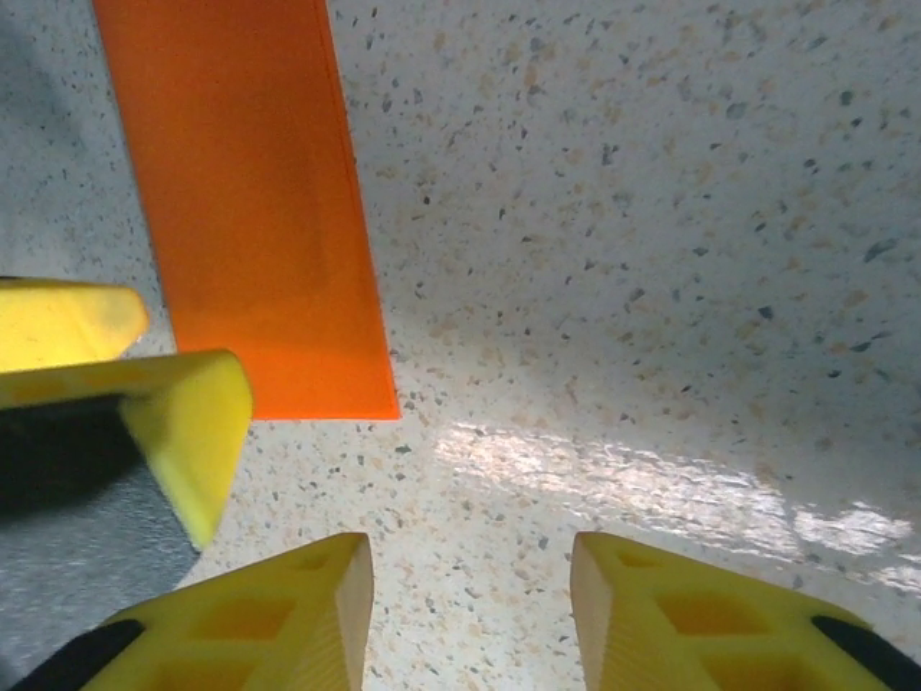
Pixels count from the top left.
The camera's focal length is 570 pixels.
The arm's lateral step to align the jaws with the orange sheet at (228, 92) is 7.5 cm to the left.
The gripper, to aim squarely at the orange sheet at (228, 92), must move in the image up.
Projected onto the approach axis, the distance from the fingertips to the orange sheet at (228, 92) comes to 12.4 cm.
